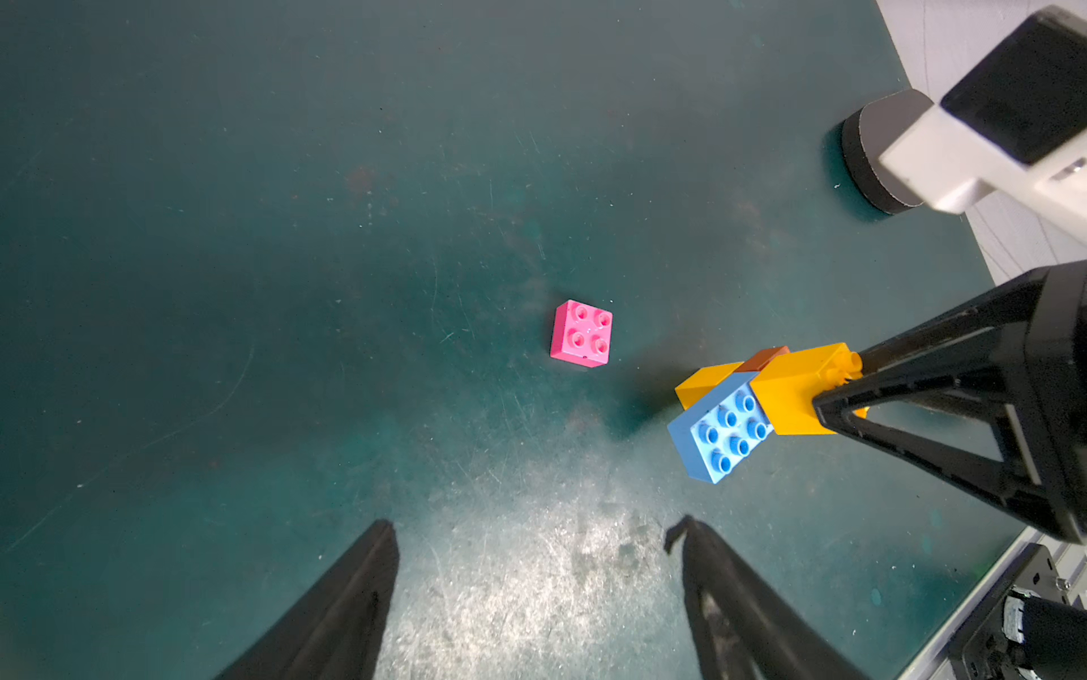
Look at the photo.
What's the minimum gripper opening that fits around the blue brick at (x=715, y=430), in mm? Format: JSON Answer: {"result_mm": 51}
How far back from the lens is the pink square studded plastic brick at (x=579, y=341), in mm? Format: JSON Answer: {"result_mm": 228}
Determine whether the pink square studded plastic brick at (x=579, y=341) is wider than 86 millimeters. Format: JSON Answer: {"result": false}
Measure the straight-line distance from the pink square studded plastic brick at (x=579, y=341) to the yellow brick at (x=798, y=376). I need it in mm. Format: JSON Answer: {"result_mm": 114}
